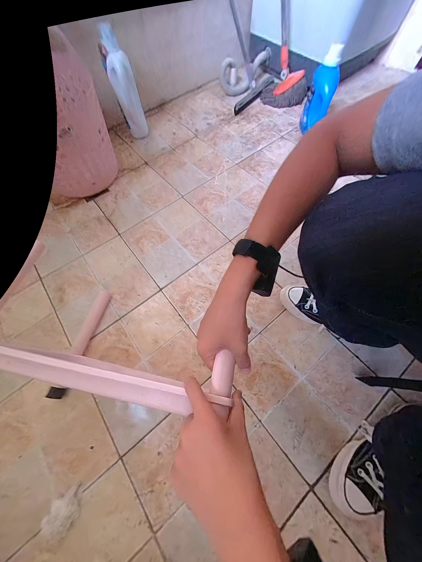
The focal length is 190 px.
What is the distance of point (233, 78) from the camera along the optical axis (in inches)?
40.50

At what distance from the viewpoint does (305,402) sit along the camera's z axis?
47.4 cm

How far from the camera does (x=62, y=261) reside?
674mm

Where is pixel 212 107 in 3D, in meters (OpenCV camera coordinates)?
(0.006, -0.897, 0.996)

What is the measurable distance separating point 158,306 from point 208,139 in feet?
2.816

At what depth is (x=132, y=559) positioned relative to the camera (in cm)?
37.3

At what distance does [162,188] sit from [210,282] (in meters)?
0.489

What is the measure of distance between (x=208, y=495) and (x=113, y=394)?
165 millimetres

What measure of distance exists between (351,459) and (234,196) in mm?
824

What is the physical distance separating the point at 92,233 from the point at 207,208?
448 mm

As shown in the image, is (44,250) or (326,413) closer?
(326,413)

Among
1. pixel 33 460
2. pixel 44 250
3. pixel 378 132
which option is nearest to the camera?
pixel 378 132

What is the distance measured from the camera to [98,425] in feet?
1.551

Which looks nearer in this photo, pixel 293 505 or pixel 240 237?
pixel 293 505

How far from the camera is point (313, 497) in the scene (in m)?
0.405

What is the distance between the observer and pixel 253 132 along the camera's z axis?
0.938 m

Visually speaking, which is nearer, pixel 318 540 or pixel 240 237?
pixel 318 540

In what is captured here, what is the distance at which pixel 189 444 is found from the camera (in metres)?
0.193

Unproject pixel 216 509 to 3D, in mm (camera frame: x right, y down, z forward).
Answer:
(5, 202, 170)

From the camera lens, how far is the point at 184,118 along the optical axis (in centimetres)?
97.5

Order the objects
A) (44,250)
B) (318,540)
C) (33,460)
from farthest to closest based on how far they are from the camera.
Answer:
1. (44,250)
2. (33,460)
3. (318,540)

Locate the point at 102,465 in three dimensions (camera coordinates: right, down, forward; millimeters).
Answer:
(-245, 417, 436)

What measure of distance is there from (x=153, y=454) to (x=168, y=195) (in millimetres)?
840
